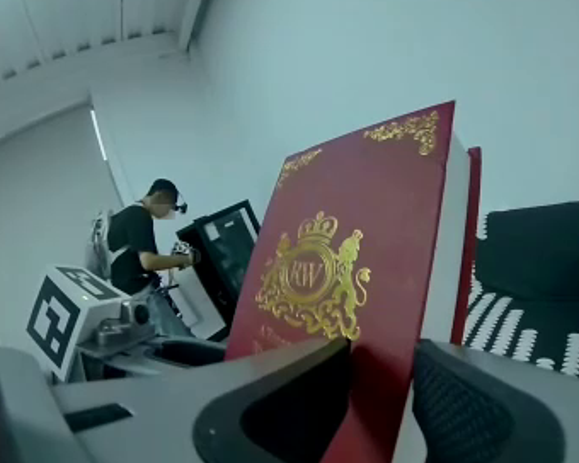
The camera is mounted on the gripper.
(1) Tell me if the dark screen at (230,252) is nearer to the camera than 50 inches. Answer yes or no.
Solution: No
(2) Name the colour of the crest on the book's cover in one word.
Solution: Gold
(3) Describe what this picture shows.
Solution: A gripper's dark-padded fingers are around a decorated hardcover book, while a person in a cap stands in the background near a dark panel in a pale-walled room.
(4) How much greater is the camera distance to the spot at (479,38) than to the spot at (247,341)? I need it in inches.
Solution: 13.1 inches
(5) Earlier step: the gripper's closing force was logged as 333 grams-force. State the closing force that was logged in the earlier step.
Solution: The logged closing force was 333 grams-force.
